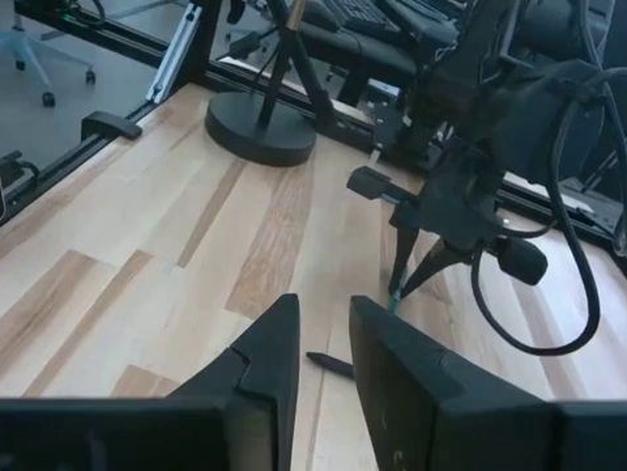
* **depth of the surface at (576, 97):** 28.4 cm
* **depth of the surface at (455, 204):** 36.6 cm
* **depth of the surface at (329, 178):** 57.3 cm
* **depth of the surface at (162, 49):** 64.1 cm
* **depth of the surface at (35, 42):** 219.9 cm
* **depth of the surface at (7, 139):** 169.0 cm
